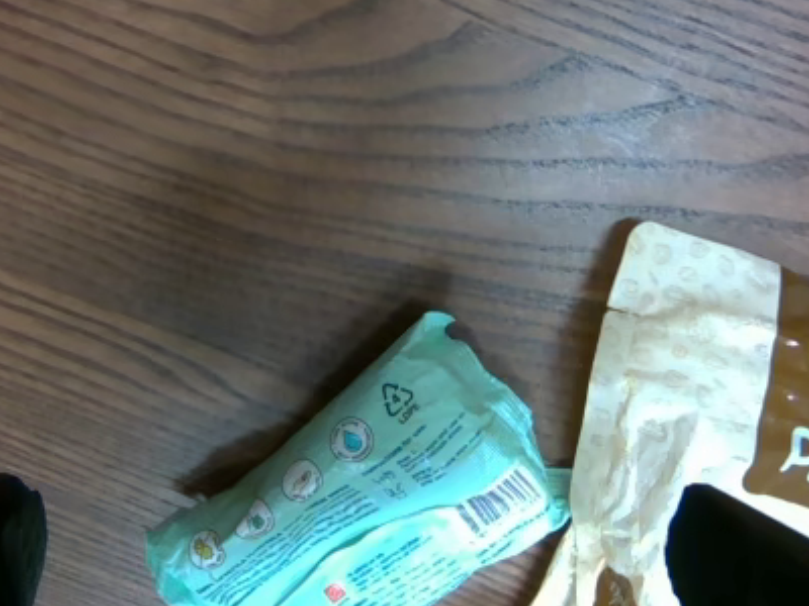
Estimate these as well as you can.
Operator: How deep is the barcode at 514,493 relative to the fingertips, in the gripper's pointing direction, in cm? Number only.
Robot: 7.7
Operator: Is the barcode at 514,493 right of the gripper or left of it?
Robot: right
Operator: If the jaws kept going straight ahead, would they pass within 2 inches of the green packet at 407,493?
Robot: no
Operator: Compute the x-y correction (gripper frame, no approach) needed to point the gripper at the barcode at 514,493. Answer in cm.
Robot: 5.0 right, 7.1 down
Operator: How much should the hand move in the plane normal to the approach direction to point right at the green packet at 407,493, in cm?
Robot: 1.8 right, 7.0 down
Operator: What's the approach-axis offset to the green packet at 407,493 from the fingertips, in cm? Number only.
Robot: 7.6
